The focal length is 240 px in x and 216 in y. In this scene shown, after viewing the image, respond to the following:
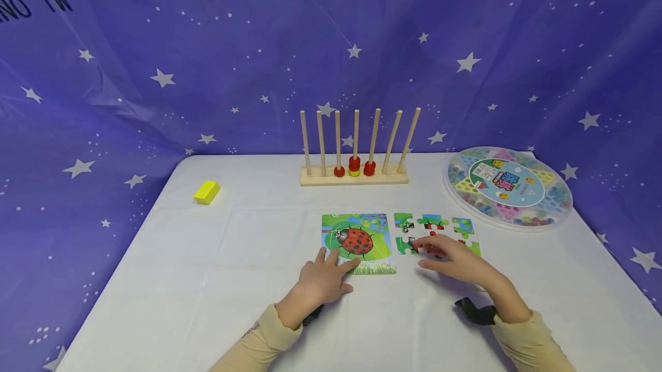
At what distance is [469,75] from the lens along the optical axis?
0.531 meters

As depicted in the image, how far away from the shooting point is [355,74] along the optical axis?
0.511m

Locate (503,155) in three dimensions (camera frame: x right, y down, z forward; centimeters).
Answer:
(47.0, -9.4, 66.5)

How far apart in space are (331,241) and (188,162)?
48.9 cm

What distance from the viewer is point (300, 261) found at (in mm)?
482

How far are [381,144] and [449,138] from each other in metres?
0.188

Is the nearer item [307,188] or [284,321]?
[284,321]

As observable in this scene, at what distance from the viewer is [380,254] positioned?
0.496m

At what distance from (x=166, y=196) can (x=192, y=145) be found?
0.179m

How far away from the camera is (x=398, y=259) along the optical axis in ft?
1.609

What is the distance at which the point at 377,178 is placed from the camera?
624 mm

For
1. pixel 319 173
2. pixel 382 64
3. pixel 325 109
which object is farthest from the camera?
pixel 319 173

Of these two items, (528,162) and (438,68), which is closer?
(438,68)

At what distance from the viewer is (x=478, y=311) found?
380 millimetres

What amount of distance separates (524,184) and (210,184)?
0.766 meters

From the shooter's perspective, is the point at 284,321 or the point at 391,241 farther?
the point at 391,241

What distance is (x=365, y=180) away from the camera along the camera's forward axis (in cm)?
62.0

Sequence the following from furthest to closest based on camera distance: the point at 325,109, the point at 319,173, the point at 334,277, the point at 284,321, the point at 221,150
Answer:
the point at 221,150 → the point at 319,173 → the point at 325,109 → the point at 334,277 → the point at 284,321

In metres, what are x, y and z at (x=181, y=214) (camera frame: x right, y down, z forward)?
(-0.358, 0.075, 0.576)

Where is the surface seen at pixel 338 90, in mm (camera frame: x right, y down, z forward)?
(14, -237, 539)

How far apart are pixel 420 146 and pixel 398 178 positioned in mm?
152

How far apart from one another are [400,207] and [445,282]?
192 millimetres

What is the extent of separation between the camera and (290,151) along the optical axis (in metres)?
0.710
